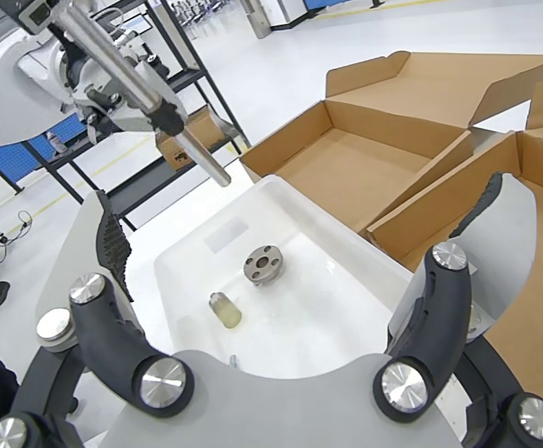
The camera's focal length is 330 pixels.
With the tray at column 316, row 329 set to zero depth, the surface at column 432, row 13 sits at 212.0 centimetres.
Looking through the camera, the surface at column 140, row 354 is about 7.2 centimetres away.
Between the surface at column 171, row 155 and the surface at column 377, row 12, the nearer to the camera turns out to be the surface at column 171, row 155.
